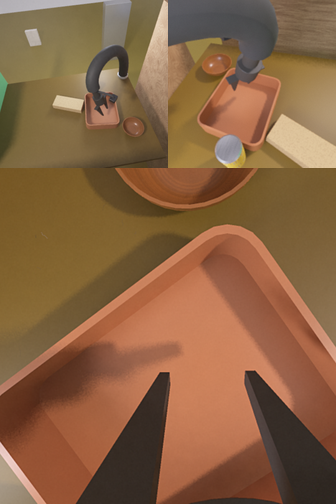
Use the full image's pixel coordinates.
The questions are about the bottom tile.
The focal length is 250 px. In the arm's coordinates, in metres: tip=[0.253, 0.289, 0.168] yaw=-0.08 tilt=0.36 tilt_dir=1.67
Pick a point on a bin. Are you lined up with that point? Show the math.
Bin: pixel (206, 356)
Spot straight below the gripper: (207, 361)
Gap right in the picture ≈ -0.001 m
Gap up in the picture ≈ 0.005 m
Picture right, in the arm's axes = (cos(yaw), sin(yaw)) = (cos(-0.08), sin(-0.08)) = (0.997, -0.080)
Picture up, in the arm's axes = (-sin(yaw), cos(yaw)) = (0.080, 0.997)
Move = gap right * picture right + gap up * picture up = -0.001 * (0.997, -0.080) + 0.005 * (0.080, 0.997) = (-0.001, 0.005) m
New position = tip + move = (0.253, 0.289) + (-0.001, 0.005) = (0.252, 0.294) m
Length of the move = sqrt((-0.001)^2 + 0.005^2) = 0.005 m
Lined up (within 0.02 m)? 0.005 < 0.02, so yes
